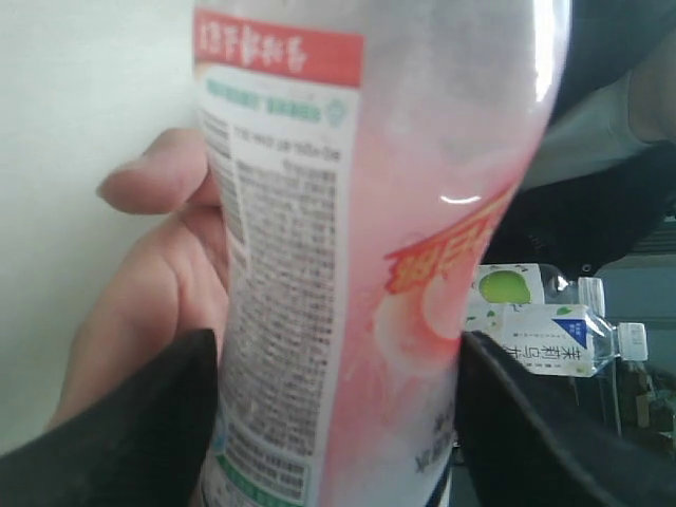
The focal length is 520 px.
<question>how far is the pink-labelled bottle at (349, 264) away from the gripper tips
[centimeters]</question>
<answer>4.1</answer>
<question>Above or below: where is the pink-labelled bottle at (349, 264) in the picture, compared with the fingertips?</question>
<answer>above</answer>
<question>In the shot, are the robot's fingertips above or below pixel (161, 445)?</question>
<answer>above</answer>
